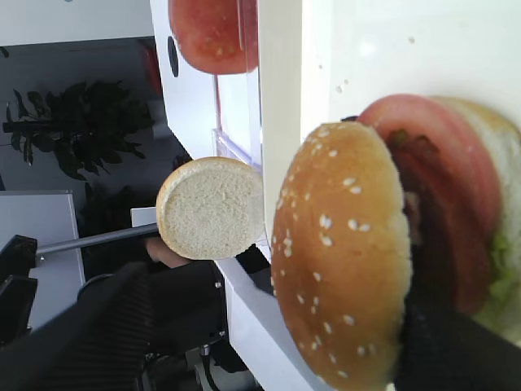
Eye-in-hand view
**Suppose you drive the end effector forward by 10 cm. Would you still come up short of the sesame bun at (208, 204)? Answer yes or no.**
yes

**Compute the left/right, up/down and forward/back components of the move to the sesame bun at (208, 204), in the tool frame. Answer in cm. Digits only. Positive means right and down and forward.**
(-4.0, 5.4, 18.1)

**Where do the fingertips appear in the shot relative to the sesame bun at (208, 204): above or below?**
below

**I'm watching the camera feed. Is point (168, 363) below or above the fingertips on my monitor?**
below

